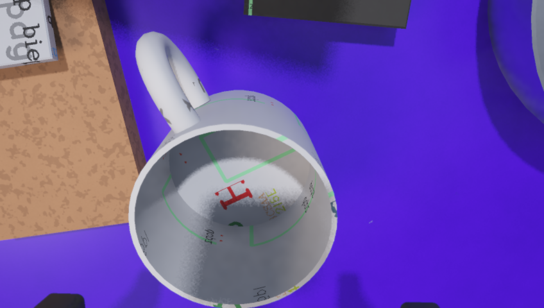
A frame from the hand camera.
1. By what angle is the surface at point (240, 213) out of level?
0°
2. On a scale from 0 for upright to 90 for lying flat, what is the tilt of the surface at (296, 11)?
90°
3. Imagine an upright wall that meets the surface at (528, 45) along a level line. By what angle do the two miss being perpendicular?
90°
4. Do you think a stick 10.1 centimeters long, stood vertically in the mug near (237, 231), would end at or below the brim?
No
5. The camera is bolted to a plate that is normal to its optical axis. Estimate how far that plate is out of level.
20°
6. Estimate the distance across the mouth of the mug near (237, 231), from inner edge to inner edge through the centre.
6.7 centimeters
